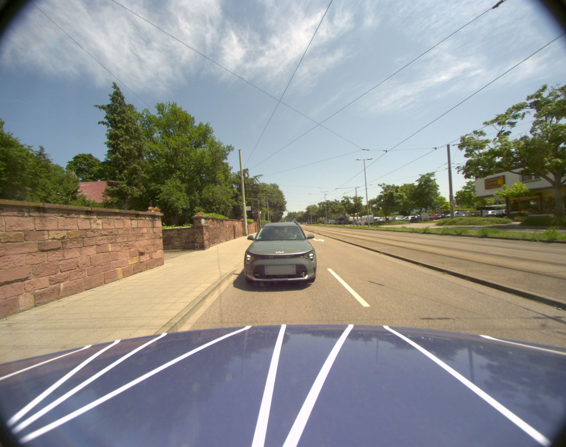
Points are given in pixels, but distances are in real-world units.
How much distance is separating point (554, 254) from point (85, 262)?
47.1ft

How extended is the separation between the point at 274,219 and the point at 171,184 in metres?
57.6

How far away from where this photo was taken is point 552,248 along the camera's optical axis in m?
8.00

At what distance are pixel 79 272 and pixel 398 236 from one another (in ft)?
60.8

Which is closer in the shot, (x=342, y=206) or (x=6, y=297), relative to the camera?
(x=6, y=297)

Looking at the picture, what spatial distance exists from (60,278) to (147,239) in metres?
2.73

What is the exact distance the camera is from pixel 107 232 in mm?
5259

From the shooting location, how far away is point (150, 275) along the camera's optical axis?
21.4ft

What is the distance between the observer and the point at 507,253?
764cm

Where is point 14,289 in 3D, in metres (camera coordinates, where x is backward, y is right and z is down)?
(-3.38, -4.59, 1.09)

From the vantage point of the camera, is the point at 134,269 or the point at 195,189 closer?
the point at 134,269

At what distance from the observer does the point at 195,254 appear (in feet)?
37.4

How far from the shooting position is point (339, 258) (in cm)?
887

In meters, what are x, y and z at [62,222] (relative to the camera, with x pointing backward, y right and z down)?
(-4.22, -4.70, -0.07)

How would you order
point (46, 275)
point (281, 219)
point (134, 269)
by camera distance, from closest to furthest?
point (46, 275) → point (134, 269) → point (281, 219)

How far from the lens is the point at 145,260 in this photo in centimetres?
662

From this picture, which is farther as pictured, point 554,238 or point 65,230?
point 554,238

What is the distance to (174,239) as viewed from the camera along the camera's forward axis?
1233 cm

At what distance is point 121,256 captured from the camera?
5686 mm

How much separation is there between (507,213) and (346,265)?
114 ft

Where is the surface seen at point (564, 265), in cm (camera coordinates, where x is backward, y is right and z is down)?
(-558, 786, 113)

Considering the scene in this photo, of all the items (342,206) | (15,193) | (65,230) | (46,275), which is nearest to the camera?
(46,275)

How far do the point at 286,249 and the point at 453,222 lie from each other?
28.9 m
